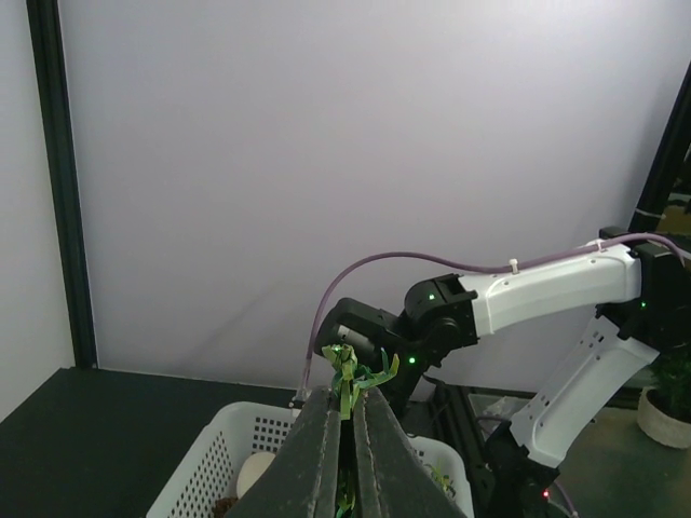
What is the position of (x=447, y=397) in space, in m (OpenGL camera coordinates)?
(0.203, -0.275, -0.857)

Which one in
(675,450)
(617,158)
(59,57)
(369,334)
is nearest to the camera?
(369,334)

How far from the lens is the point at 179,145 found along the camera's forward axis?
72.0 cm

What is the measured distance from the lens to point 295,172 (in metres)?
0.735

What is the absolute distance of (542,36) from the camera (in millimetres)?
657

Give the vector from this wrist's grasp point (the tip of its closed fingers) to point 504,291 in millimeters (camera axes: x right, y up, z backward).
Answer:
(163, 2, -344)

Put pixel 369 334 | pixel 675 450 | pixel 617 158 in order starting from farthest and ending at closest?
pixel 675 450, pixel 617 158, pixel 369 334

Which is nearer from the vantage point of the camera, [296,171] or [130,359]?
[296,171]

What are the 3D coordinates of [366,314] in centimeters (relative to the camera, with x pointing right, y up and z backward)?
(2.1, -5.7, -46.1)

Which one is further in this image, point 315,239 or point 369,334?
point 315,239

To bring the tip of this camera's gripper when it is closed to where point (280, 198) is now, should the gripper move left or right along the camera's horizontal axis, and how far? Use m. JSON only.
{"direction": "left", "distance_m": 0.119}

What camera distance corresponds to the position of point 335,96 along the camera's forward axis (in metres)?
0.690

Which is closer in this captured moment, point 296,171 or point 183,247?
point 296,171

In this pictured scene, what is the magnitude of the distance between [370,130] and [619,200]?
0.459 metres

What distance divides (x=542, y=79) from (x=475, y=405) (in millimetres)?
605

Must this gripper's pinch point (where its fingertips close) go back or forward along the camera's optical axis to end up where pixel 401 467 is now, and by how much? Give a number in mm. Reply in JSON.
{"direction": "back", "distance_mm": 37}

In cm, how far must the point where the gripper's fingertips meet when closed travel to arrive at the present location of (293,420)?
56.2

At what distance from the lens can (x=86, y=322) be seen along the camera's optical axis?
82.9cm

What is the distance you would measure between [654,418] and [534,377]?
0.216 metres

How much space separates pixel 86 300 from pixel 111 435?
0.282 meters

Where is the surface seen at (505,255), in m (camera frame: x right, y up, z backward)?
(0.294, 0.012, -0.787)

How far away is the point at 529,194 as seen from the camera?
29.37 inches

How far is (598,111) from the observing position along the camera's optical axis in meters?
0.695

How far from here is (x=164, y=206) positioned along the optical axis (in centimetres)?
75.9

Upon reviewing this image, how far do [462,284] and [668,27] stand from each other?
572 mm

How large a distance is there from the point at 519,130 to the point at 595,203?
19.8 cm

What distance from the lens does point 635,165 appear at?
0.726 meters
